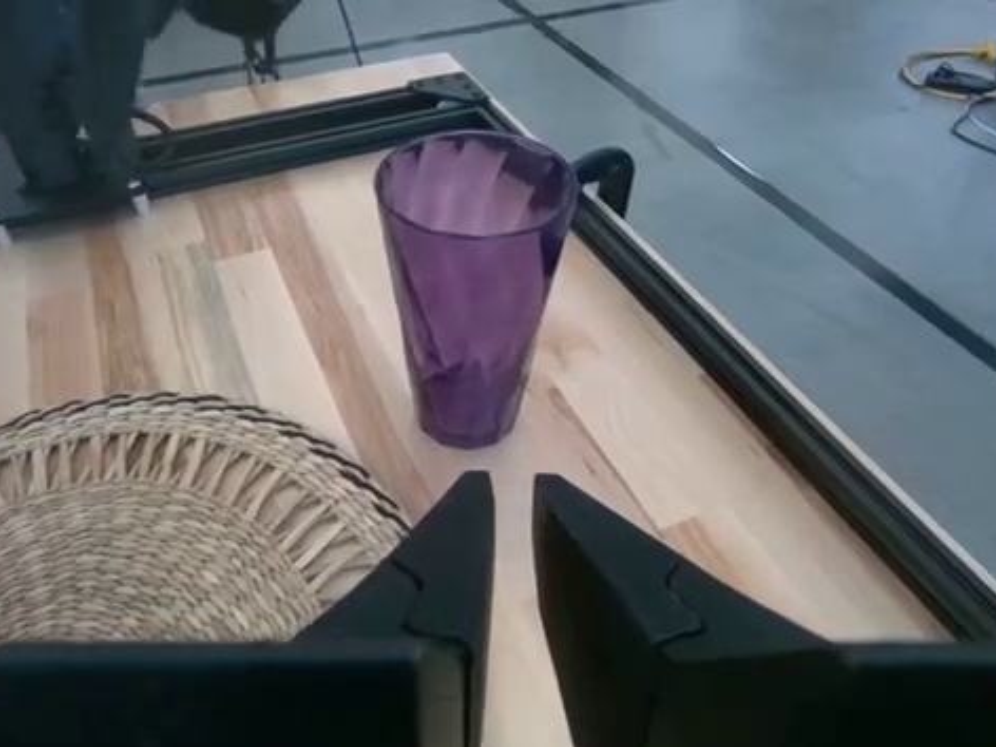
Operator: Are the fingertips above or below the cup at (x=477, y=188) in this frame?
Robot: Below
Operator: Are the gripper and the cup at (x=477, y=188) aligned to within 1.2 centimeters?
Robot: No
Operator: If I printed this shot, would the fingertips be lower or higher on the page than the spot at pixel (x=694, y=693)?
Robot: Higher
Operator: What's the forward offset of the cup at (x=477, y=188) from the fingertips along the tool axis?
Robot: Around 24.9 centimeters
